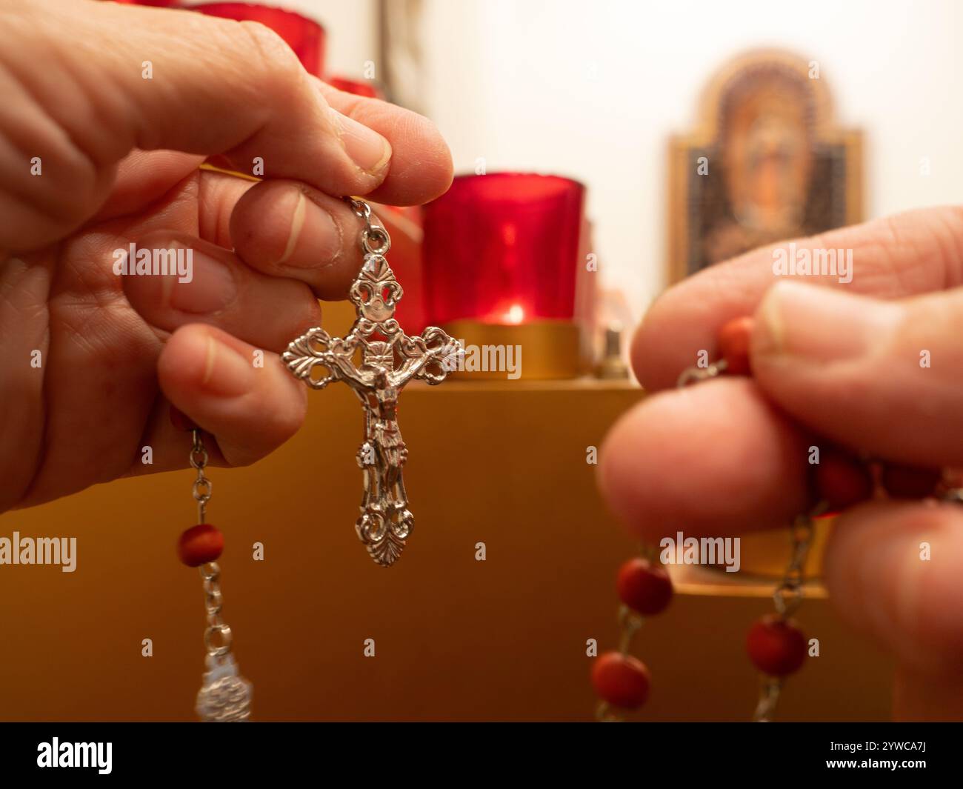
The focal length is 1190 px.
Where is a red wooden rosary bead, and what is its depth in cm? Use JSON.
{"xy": [620, 680], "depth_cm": 16.2}
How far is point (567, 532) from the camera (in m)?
0.216
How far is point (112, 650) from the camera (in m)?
0.207
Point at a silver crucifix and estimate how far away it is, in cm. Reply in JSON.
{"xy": [376, 384], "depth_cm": 17.1}
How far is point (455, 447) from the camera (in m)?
0.214
